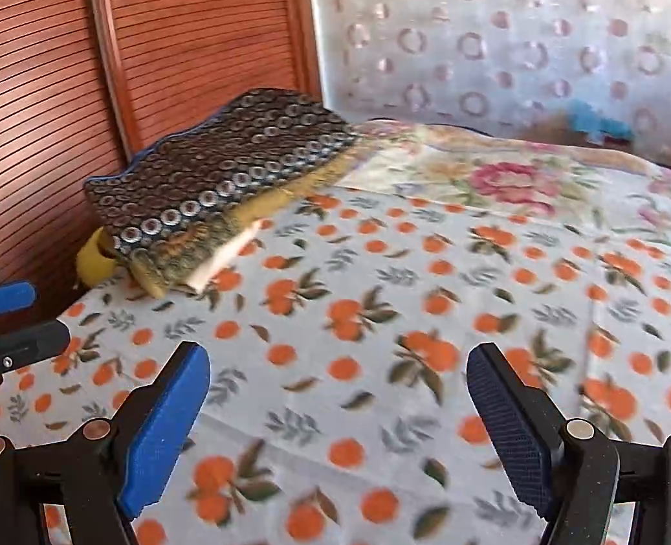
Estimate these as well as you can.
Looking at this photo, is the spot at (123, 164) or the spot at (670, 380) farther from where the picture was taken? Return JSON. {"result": "spot at (123, 164)"}
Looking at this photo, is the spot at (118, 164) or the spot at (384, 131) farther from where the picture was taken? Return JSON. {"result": "spot at (384, 131)"}
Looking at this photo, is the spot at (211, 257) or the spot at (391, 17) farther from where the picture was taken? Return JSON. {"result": "spot at (391, 17)"}
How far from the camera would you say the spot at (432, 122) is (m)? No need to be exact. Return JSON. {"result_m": 2.00}
